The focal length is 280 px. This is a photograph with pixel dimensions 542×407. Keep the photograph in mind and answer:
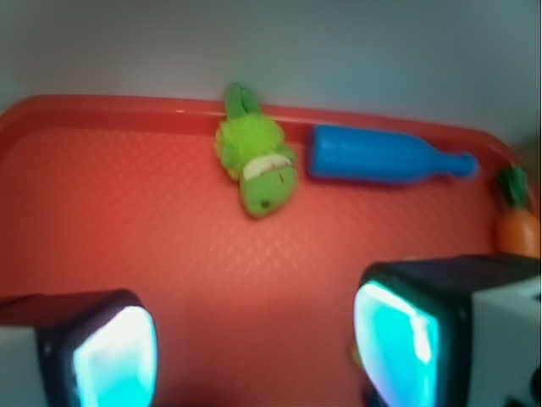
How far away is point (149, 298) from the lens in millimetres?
166

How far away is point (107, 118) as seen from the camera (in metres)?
0.187

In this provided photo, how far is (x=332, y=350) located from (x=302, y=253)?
0.194 ft

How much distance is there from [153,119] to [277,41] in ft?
0.312

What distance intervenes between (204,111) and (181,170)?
42 millimetres

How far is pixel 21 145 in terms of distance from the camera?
0.619ft

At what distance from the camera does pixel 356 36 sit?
14.0 cm

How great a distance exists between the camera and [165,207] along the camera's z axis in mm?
181

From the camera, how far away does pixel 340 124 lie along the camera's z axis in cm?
18.1

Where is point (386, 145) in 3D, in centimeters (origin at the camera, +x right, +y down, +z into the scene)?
(7.9, -3.8, 16.8)

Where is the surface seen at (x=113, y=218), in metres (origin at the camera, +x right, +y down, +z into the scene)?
(-0.093, 0.007, 0.178)

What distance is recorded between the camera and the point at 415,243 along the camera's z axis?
0.591ft

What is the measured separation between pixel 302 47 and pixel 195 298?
155mm

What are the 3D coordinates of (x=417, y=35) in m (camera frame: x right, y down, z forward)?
(0.082, -0.088, 0.135)

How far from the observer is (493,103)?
6.43 inches

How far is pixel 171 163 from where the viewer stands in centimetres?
18.9

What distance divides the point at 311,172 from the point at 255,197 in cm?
4.2

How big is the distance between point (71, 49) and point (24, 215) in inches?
4.37
